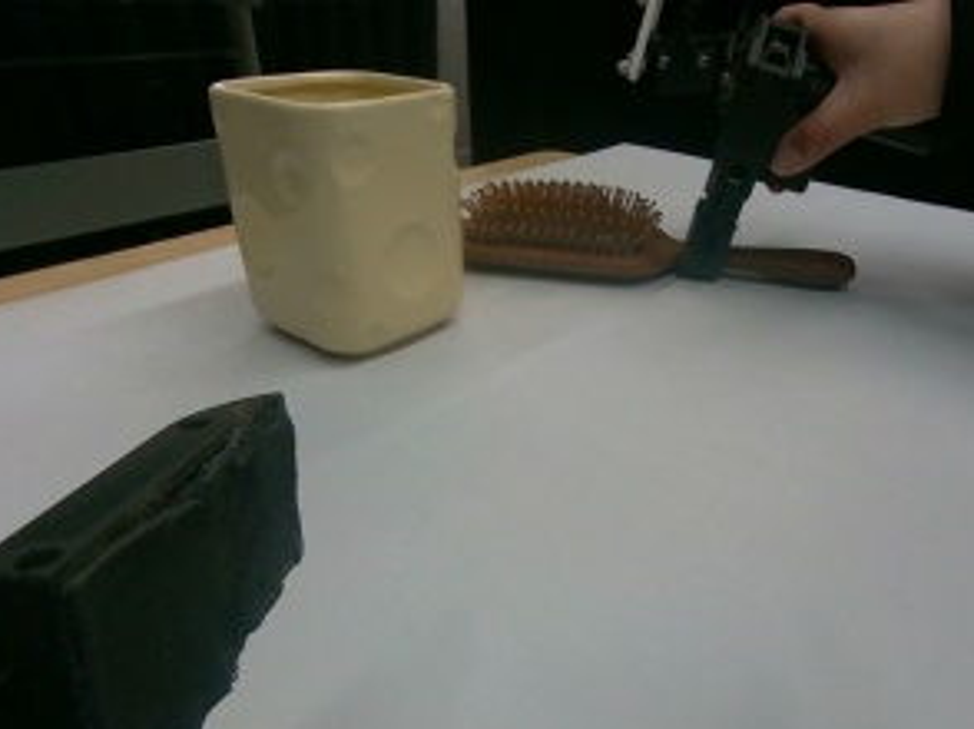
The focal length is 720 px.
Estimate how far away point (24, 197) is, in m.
1.421
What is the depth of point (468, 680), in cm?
18.3
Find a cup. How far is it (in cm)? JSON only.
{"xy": [346, 207], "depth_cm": 28.6}
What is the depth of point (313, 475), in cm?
25.4
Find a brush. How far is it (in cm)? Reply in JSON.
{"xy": [561, 223], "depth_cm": 41.0}
